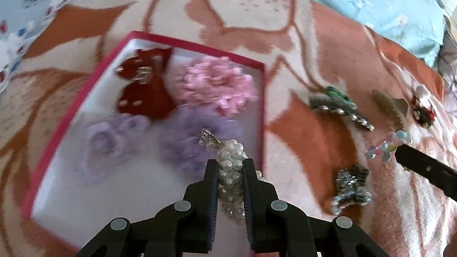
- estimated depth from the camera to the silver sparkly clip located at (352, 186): 10.0 inches
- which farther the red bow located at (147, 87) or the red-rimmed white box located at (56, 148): the red bow
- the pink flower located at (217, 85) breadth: 3.8 inches
